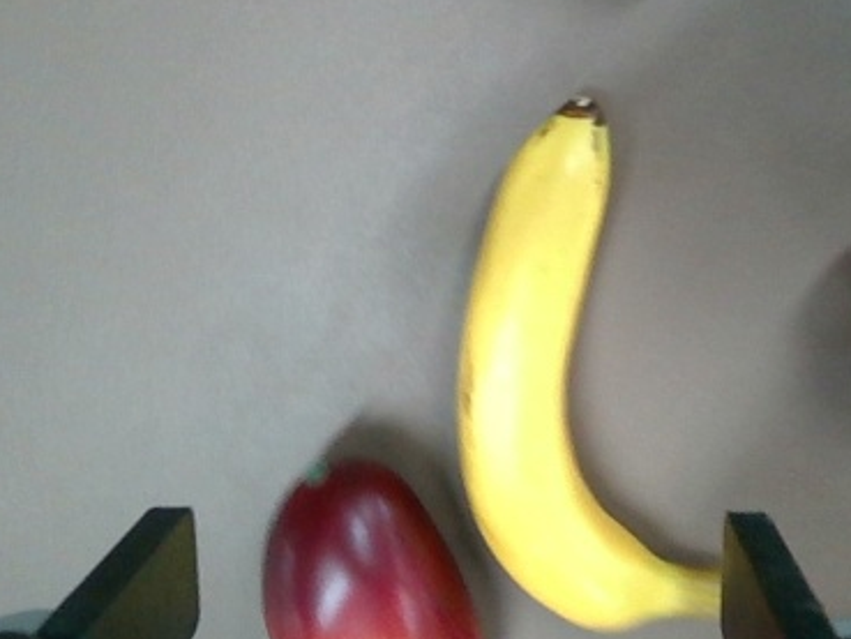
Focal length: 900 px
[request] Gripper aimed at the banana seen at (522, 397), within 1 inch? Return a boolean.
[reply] true
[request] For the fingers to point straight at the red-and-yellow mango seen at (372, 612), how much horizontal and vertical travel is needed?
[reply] 1.5 inches to the left and 3.0 inches down
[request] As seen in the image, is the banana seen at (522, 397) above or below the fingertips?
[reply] above
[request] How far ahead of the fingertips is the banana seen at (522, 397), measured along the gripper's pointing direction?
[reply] 5.0 inches
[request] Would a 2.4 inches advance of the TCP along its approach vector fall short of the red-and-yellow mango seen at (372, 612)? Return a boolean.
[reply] true
